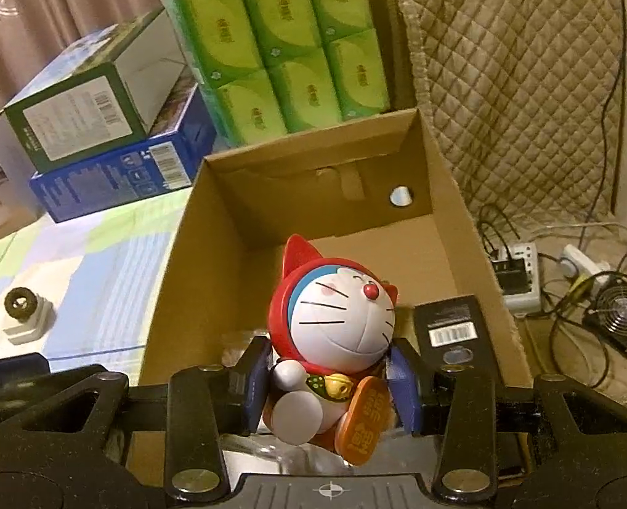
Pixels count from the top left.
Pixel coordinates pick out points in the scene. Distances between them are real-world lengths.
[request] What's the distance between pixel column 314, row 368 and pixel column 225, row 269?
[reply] 12.3in.
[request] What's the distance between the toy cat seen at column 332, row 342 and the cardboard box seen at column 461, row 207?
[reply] 7.8in.
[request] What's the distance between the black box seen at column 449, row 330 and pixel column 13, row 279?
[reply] 24.8in.
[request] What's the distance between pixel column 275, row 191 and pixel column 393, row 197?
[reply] 4.7in.
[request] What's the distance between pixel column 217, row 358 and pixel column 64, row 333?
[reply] 9.9in.
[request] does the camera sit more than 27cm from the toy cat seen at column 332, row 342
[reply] No.
